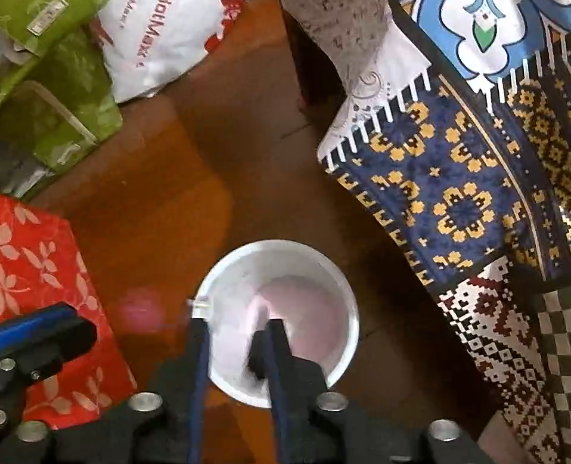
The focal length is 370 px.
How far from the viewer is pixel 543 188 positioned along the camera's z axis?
0.186 meters

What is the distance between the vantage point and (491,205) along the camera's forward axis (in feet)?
0.702

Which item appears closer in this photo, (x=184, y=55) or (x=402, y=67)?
(x=402, y=67)

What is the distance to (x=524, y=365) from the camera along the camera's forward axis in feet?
0.717

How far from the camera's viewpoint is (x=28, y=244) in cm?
49.9

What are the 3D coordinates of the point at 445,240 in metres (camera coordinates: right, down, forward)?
(0.110, 0.005, 0.236)

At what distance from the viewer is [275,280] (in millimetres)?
551

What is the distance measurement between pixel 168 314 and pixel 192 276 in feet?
0.263

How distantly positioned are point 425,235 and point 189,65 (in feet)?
2.167

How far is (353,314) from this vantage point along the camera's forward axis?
379 mm

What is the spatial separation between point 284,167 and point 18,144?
527 mm

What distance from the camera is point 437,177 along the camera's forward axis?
21.6 centimetres

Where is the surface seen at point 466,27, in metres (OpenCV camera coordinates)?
(0.100, -0.107, 0.156)

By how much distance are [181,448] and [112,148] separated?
2.518ft

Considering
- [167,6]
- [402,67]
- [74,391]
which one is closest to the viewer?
[402,67]

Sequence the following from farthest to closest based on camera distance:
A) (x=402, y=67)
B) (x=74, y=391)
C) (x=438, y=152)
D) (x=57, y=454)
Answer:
(x=74, y=391)
(x=438, y=152)
(x=402, y=67)
(x=57, y=454)

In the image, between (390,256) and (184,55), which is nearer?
(390,256)

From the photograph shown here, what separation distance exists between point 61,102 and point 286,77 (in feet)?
1.437

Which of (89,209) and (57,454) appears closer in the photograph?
(57,454)

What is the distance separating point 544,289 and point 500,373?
3.65 inches

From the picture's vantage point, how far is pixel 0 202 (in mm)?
475

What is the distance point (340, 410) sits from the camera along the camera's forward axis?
75mm

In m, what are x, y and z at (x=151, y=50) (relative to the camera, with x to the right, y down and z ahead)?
(-0.256, -0.368, 0.638)
